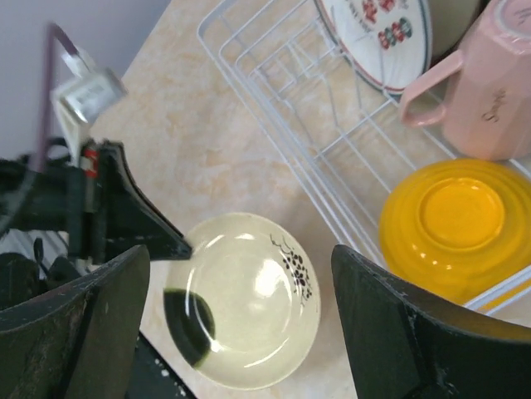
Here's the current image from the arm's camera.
To drop the dish rack at (349, 150) out of the shot soonest, which way should the camera pan, left or right?
Answer:
left
After exchanging the two side halves of this picture, would the right half contain the part of the dish rack at (349, 150)?
Answer:
no
If the pink cup were knocked straight sideways toward the closer of the photo's left and right edges, which edge would it head for, left or right?
Answer:
right
Splitting the image down the middle, would the left piece hold less or more of the pink cup than the right piece?
Answer:
less
Which side should I shove the yellow bowl at (469, 229) from, right or left, so it slides out of the frame across the more distant side edge?
Answer:
right
